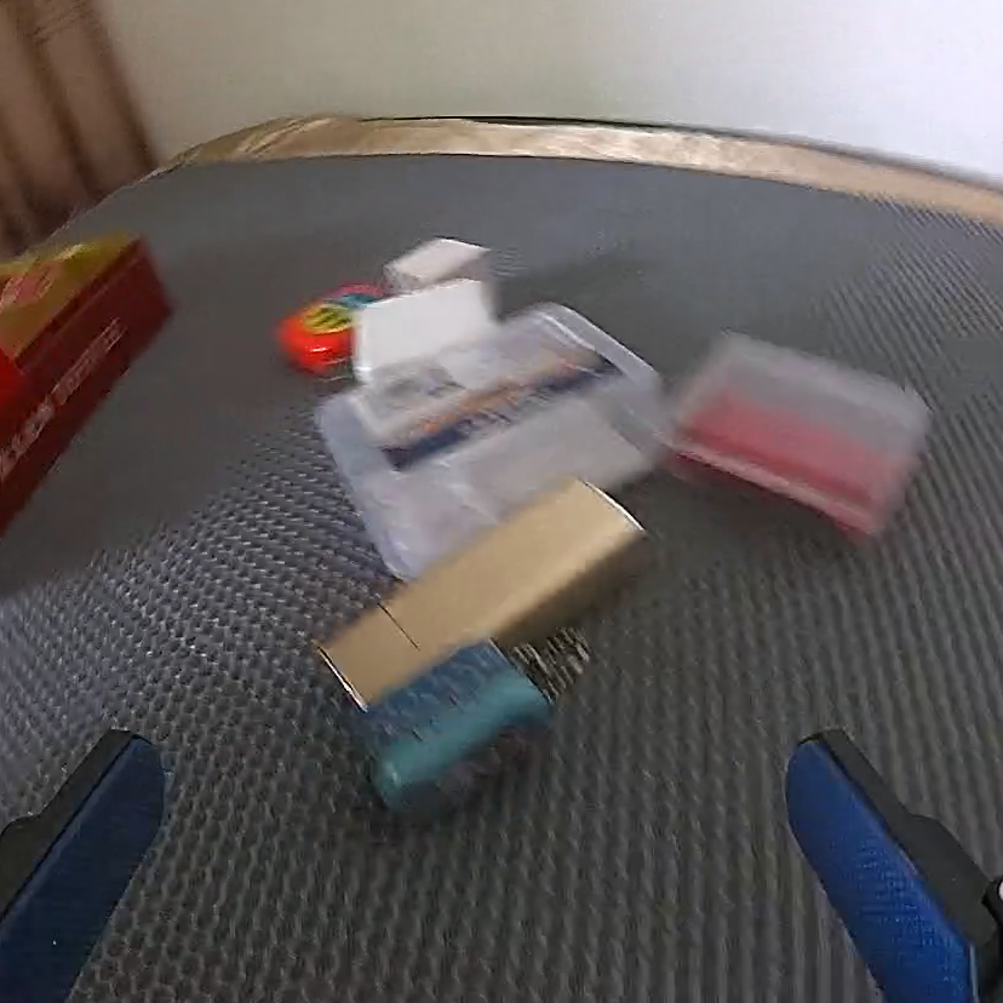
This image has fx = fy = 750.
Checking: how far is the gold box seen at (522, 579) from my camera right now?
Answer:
approximately 20.4cm
